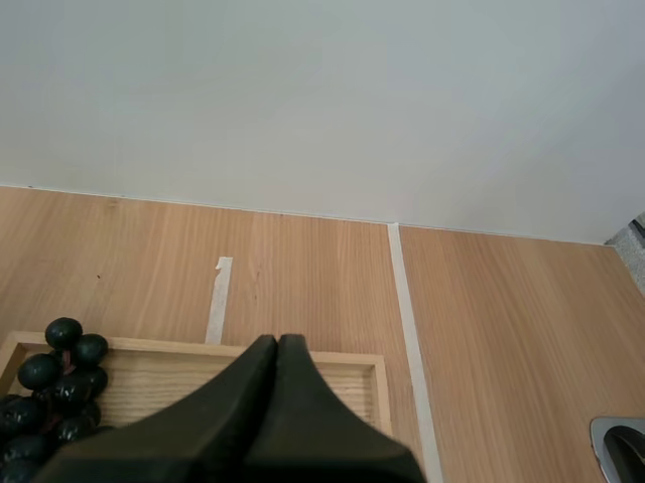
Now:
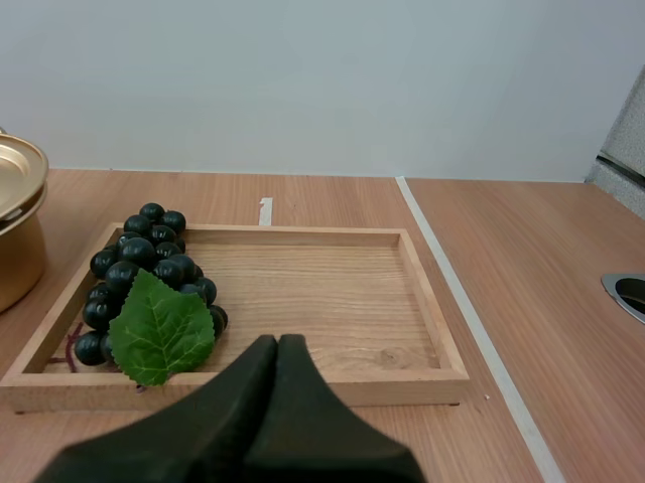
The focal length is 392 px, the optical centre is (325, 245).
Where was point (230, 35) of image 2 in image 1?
[177, 53]
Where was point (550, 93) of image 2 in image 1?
[601, 159]
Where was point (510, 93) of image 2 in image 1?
[551, 155]
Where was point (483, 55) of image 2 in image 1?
[529, 112]
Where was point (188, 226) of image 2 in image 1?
[114, 344]
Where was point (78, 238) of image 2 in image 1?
out of view
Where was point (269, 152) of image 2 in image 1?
[234, 187]
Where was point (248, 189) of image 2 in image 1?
[204, 238]
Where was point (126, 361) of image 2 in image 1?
out of view
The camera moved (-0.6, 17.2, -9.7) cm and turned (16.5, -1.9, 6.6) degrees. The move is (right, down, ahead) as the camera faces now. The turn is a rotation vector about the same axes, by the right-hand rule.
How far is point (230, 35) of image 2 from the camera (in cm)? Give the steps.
Match in image 1: (177, 53)
Lens distortion: small
Without the rotation = (177, 53) rotated by (-16.5, 1.9, -6.6) degrees = (190, 195)
Shift in y = 195 - 35 = 160 px
Pixels from centre = 195 - 245 = -50 px
Depth = (focal length · move down - pixels from centre · move ahead) / shift = (392 · 17.2 - (-50) · (-9.7)) / 160 = (6742.4 - 485) / 160 = 6257.4 / 160 = 39.1 cm
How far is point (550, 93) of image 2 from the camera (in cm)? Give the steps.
Match in image 1: (601, 159)
Lens distortion: small
Without the rotation = (601, 159) rotated by (-16.5, 1.9, -6.6) degrees = (606, 241)
Shift in y = 241 - 93 = 148 px
Pixels from centre = 241 - 245 = -4 px
Depth = (focal length · move down - pixels from centre · move ahead) / shift = (392 · 17.2 - (-4) · (-9.7)) / 148 = (6742.4 - 38.8) / 148 = 6703.6 / 148 = 45.3 cm
